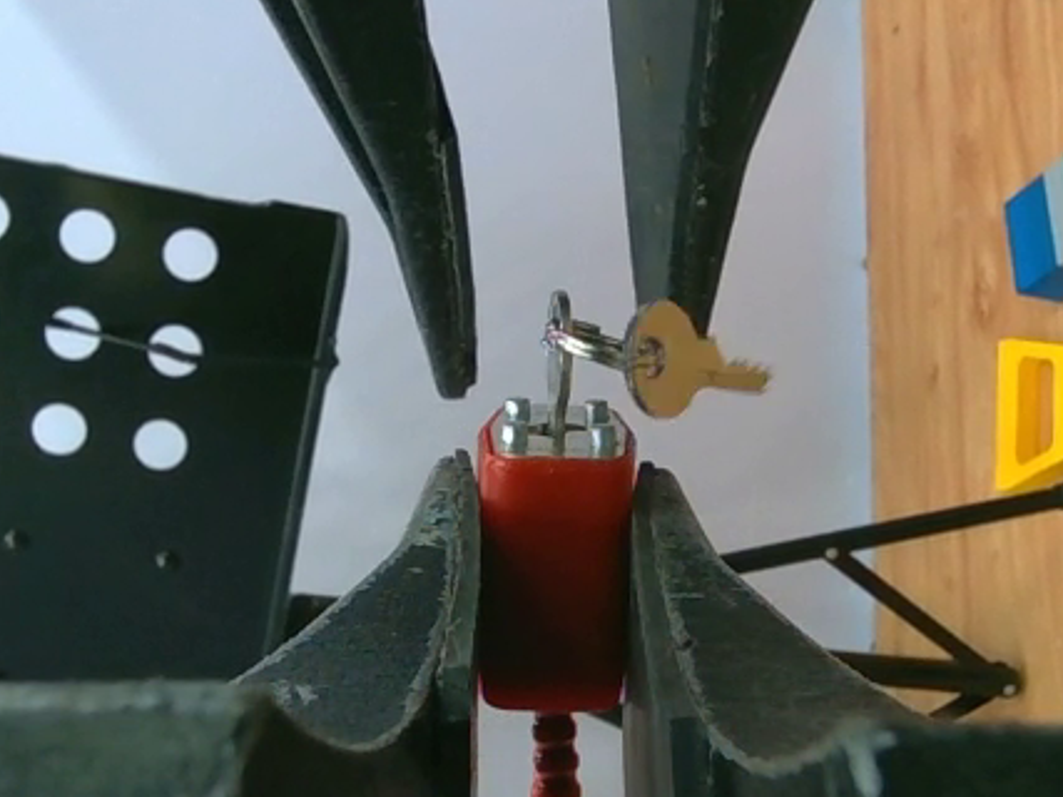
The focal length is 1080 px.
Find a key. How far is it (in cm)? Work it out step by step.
Location: (678, 364)
Endpoints: (656, 413), (709, 339)
Size in the image = √((709 - 656)² + (413 - 339)²) = 91 px
True size ≈ 1.2 cm
Distance = focal length × true size / size in the image = 1080 × 1.2 / 91 = 14.2 cm
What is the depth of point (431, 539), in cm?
11.4
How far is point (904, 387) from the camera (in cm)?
80.9
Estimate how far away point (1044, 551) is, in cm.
63.0
